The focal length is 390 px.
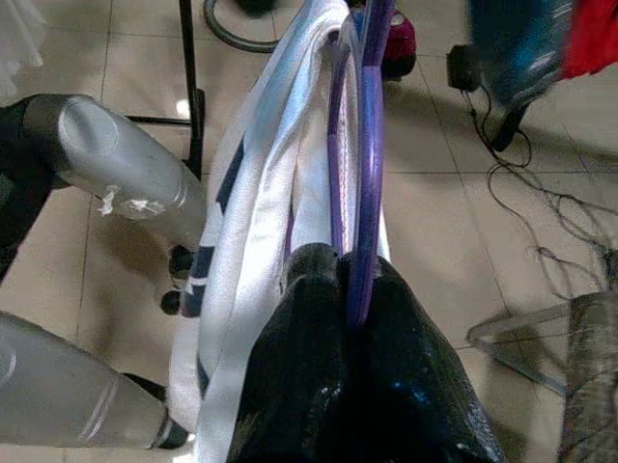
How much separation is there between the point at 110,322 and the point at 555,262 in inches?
48.50

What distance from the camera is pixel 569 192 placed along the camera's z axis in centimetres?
131.8

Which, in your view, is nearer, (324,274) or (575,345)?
(324,274)

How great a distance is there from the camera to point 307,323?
2.46 inches

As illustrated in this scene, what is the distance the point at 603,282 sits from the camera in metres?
1.171

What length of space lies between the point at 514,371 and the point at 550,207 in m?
0.583

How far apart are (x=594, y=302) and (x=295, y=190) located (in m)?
0.753

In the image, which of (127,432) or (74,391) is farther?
(127,432)

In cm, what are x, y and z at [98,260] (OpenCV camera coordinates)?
(-49.8, 7.4, 91.5)

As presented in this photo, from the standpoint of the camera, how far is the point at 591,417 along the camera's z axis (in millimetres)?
582

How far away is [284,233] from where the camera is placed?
0.472 feet

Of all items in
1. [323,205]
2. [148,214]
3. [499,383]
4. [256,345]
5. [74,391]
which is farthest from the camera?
[499,383]

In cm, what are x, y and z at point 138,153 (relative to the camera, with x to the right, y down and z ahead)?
(-18.8, -8.3, 42.7)

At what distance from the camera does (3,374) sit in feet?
1.007

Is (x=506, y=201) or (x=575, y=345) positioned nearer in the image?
(x=575, y=345)

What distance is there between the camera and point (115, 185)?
1.384ft

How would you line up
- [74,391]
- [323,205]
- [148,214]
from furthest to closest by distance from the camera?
[148,214]
[74,391]
[323,205]

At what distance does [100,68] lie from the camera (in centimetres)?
113.7

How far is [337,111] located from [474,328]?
100.6 cm

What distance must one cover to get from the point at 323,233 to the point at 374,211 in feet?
0.245

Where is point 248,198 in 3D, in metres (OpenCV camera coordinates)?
(-0.023, -0.012, 0.147)

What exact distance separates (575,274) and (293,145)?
1.315 m

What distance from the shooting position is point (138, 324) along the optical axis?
873 millimetres
